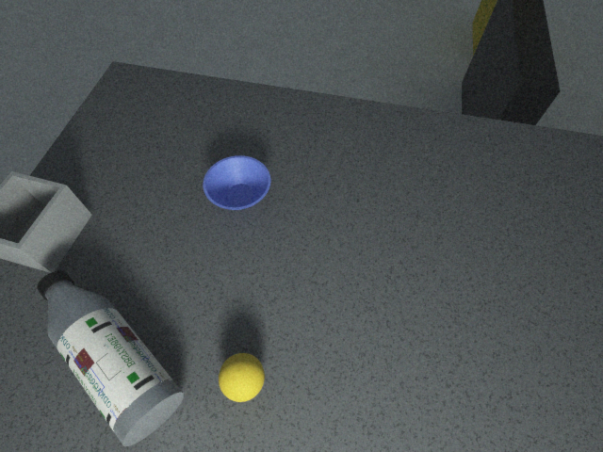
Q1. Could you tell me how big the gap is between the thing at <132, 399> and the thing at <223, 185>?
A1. Approx. 14.9 cm

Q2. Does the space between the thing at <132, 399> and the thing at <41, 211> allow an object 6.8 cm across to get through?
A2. No

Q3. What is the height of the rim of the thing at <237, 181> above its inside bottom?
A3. Approx. 2.7 cm

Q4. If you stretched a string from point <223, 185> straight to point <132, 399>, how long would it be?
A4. Approx. 26.2 cm

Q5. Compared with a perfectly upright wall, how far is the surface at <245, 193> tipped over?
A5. Approx. 90°

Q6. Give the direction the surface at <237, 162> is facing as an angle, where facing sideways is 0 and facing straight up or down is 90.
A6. Approx. 37°

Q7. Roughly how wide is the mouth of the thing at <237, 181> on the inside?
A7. Approx. 7.5 cm

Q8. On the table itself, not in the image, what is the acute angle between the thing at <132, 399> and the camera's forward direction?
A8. Approx. 46°

